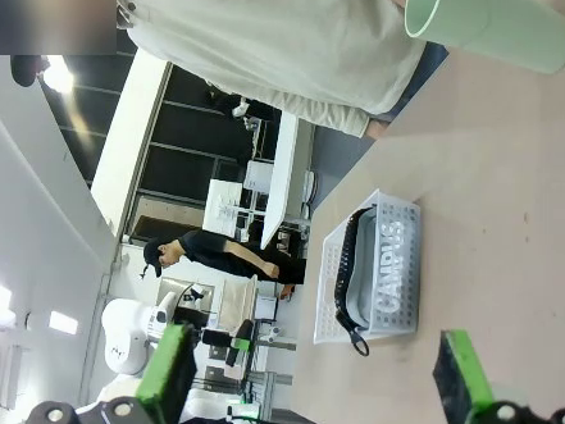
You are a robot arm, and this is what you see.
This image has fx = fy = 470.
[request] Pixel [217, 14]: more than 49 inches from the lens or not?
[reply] No
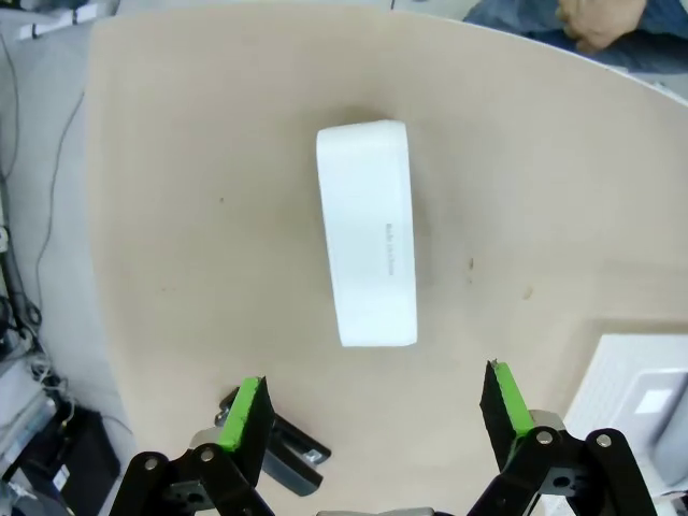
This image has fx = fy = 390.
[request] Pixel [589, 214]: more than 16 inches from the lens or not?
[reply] No
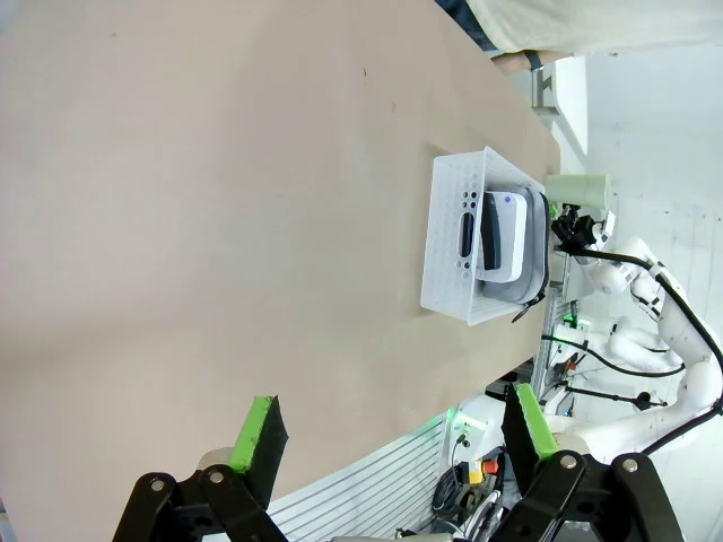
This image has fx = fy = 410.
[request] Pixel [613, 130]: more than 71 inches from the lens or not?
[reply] Yes
